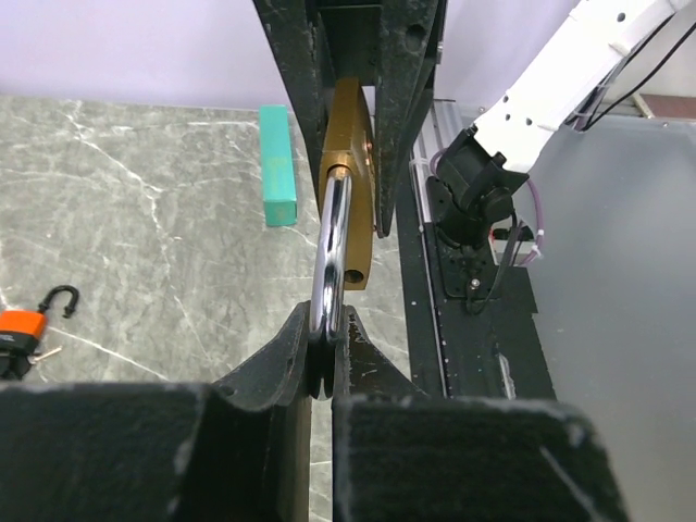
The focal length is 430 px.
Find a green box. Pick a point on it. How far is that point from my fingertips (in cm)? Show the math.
Where the fingertips would meet: at (329, 314), depth: about 14.9 cm
Green box: at (274, 129), depth: about 58.5 cm
Ahead = object depth - fingertip depth = 58.5 - 14.9 = 43.6 cm
Right of the fingertips: about -9.3 cm
Down from the fingertips: about -20.2 cm
Distance = sqrt(ahead^2 + right^2 + down^2) = sqrt(43.6^2 + (-9.3)^2 + (-20.2)^2) = 48.9 cm
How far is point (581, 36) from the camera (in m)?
0.364
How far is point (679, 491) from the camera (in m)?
0.409
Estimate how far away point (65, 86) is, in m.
0.687
